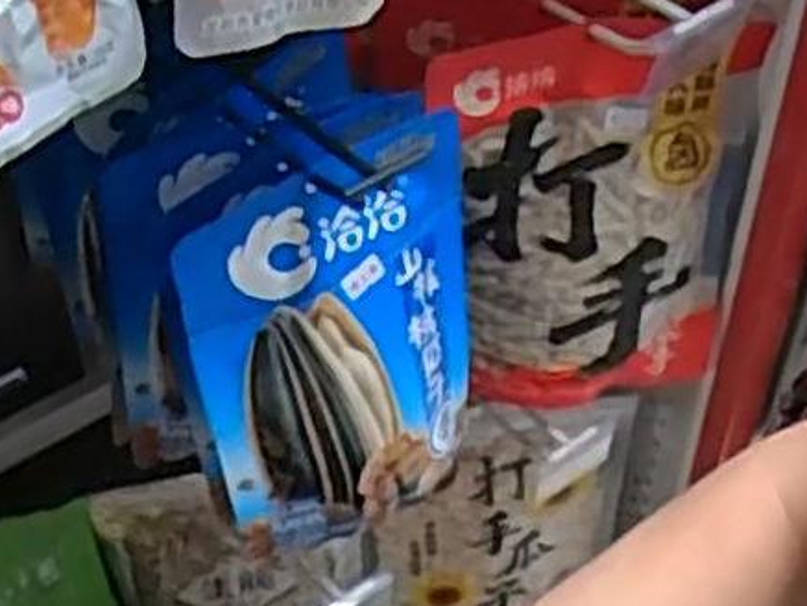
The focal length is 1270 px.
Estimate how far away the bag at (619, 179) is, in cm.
70.2
